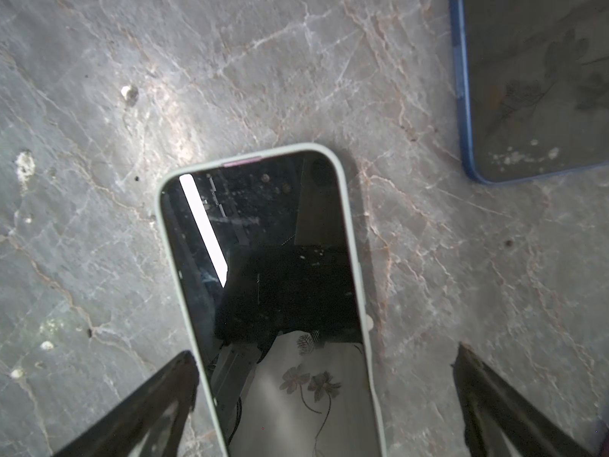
Would the gripper's straight-line trajectory pass more than 10mm from the phone @ (264, 277)?
Answer: Yep
Is the gripper to the right of the case @ (288, 149)?
Answer: Yep
In this photo, which way must the case @ (288, 149) travel vertically to reach the phone @ (264, 277): up or down?
Answer: Down
